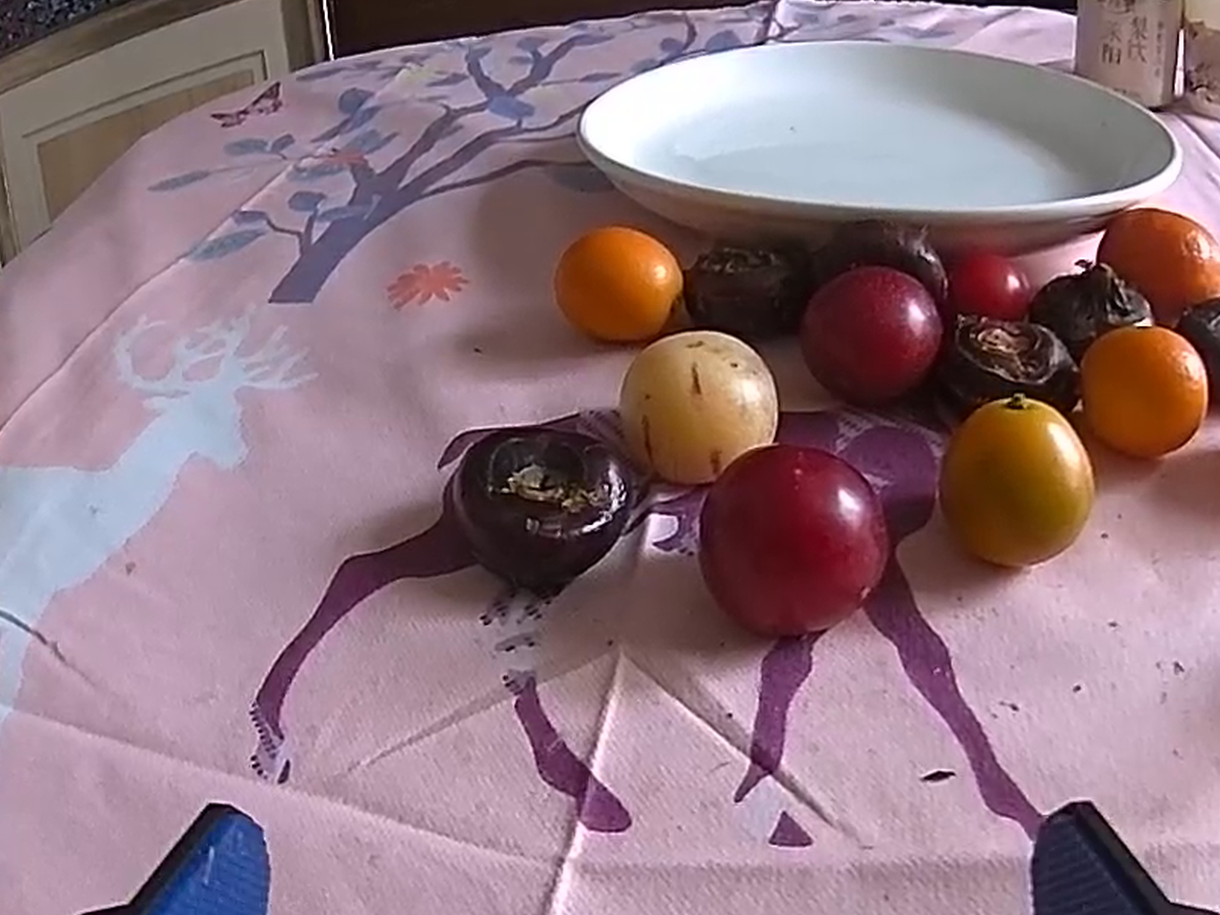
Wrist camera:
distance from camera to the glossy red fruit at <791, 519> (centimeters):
18.6
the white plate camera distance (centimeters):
41.2
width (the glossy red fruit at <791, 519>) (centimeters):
4.0
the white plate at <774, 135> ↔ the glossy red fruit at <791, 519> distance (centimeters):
29.9
